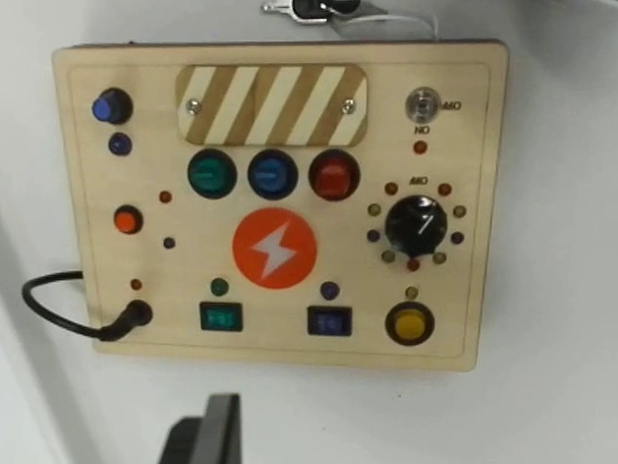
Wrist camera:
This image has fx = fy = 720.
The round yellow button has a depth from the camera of 34.0cm.
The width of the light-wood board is 19.4cm.
